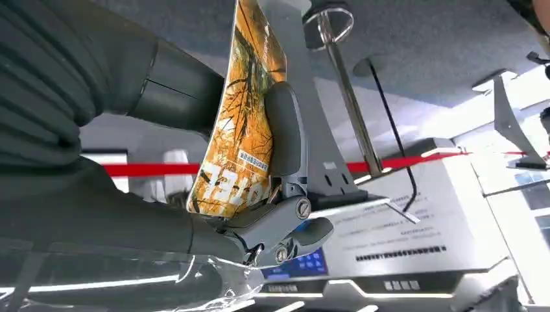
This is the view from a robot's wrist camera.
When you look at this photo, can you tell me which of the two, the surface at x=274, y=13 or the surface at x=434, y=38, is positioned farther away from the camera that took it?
The surface at x=434, y=38
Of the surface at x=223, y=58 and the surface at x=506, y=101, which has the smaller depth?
The surface at x=223, y=58
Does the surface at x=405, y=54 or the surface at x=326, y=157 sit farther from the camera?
The surface at x=405, y=54
